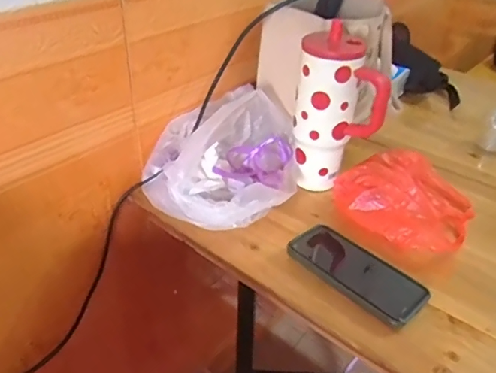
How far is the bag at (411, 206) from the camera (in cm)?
65.5
